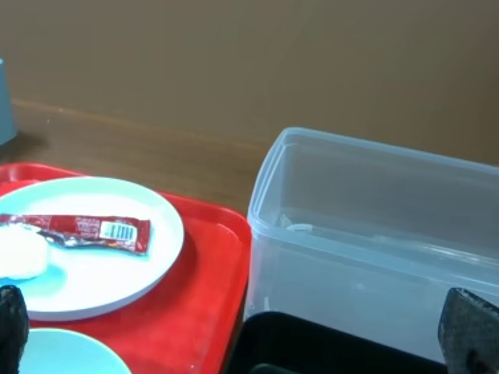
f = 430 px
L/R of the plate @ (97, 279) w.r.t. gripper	left
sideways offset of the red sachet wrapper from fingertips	left 142 mm
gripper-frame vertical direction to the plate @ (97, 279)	down
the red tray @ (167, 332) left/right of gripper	left
